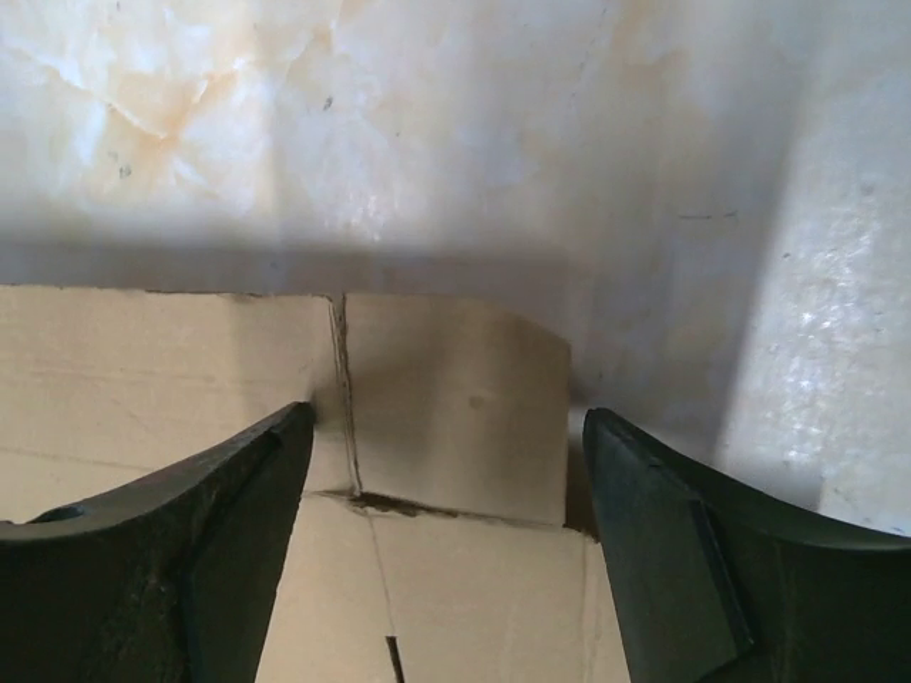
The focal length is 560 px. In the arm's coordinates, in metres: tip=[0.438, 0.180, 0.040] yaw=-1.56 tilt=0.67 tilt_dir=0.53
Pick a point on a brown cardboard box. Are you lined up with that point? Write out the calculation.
Brown cardboard box: at (437, 394)
Going straight down, the gripper lands at: (441, 421)
Offset right in the picture ≈ -0.002 m
Offset up in the picture ≈ 0.007 m
Picture right, in the arm's axes = (cos(yaw), sin(yaw)) = (cos(-1.56), sin(-1.56)) = (0.011, -1.000)
Picture up, in the arm's axes = (-sin(yaw), cos(yaw)) = (1.000, 0.011)
Move = offset right · picture right + offset up · picture up = -0.002 · (0.011, -1.000) + 0.007 · (1.000, 0.011) = (0.007, 0.002) m
Target = tip + move = (0.438, 0.180) + (0.007, 0.002) = (0.445, 0.182) m
Length of the move = √(0.007² + 0.002²) = 0.007 m
Lined up (within 0.02 m)? 0.007 < 0.02, so yes
